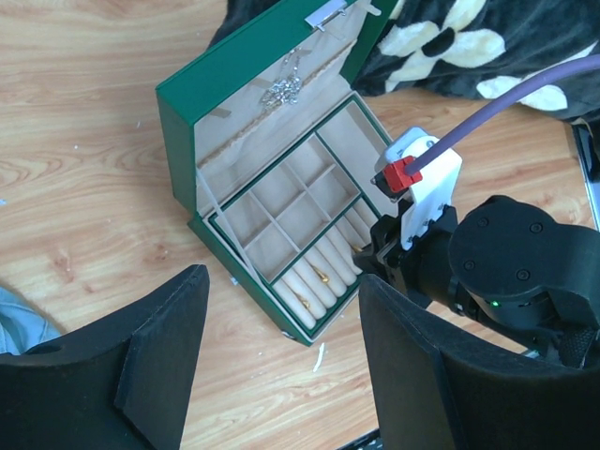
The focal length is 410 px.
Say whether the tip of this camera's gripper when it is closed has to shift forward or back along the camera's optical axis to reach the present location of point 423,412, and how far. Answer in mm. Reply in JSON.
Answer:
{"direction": "back", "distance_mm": 69}

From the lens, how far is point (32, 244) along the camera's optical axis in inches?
14.38

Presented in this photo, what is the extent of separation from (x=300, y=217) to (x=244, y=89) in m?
0.18

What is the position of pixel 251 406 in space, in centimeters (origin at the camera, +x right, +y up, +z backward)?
(-5.3, -19.8, -43.6)

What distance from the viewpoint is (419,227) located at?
309 millimetres

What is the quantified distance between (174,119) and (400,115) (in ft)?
1.30

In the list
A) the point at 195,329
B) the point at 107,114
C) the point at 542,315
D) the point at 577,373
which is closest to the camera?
the point at 577,373

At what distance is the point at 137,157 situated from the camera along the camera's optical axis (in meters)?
0.41

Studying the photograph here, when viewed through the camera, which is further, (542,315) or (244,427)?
(244,427)

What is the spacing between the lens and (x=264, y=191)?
41.5 centimetres

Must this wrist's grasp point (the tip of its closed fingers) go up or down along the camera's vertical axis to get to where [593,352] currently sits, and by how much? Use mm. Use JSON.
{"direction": "down", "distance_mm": 52}

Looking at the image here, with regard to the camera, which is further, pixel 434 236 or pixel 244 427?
pixel 244 427

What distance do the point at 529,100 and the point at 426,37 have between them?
252 mm

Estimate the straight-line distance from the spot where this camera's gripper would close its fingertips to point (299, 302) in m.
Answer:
0.27

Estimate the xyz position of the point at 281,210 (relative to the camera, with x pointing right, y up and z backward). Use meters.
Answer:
(-0.019, 0.015, -0.417)

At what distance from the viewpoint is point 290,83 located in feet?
1.10

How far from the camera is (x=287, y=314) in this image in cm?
39.4

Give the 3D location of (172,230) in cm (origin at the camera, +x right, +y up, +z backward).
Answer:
(-13.3, -0.6, -41.8)

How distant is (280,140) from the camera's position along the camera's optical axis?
0.41 m

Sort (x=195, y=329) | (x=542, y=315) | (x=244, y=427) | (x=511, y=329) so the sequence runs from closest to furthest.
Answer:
(x=195, y=329)
(x=542, y=315)
(x=511, y=329)
(x=244, y=427)

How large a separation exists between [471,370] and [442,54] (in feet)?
1.44

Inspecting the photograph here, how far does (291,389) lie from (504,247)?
1.040 ft

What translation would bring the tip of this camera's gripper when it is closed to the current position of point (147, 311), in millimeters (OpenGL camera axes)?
(-31, -1, 52)

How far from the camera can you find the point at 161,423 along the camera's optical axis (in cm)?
9.5

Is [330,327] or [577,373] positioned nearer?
[577,373]

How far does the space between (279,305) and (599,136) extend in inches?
23.21

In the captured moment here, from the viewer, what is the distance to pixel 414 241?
1.022 ft
